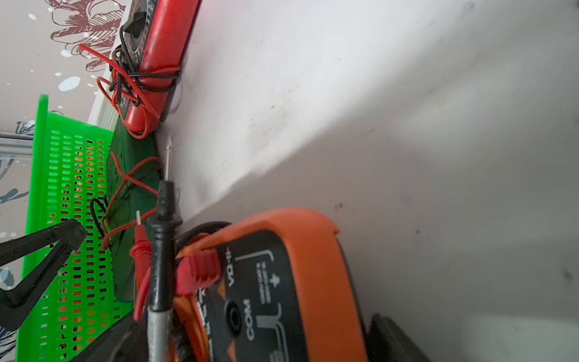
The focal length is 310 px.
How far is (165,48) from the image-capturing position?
23.5 centimetres

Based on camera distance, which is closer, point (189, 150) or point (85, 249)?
point (189, 150)

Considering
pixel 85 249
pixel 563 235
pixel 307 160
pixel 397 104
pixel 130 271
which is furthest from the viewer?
pixel 85 249

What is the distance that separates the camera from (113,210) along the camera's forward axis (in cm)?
27.4

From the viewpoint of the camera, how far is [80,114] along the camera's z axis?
71.1cm

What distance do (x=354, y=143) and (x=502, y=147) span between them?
0.047 m

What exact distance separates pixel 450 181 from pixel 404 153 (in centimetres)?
1.6

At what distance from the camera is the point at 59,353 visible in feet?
0.834

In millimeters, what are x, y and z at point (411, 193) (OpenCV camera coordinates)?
(39, 3, 109)

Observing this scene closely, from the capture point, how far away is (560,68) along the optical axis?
3.22 inches

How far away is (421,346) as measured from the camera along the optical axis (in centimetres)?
10.7

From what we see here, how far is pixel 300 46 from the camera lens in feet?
0.478

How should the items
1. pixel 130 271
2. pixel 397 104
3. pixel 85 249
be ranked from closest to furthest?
pixel 397 104 < pixel 130 271 < pixel 85 249

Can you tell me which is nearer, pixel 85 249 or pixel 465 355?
pixel 465 355

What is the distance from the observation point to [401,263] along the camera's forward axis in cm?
11.2

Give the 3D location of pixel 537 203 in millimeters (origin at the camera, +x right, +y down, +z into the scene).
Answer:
(60, 5, 86)

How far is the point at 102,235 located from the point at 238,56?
8.97 inches

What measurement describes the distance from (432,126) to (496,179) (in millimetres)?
22

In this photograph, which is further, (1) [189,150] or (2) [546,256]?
(1) [189,150]

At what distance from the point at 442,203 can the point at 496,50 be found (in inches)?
1.68

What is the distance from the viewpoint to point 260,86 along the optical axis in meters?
0.169

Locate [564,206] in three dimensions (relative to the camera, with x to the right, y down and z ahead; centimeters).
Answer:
(6.4, 0.5, 8.3)
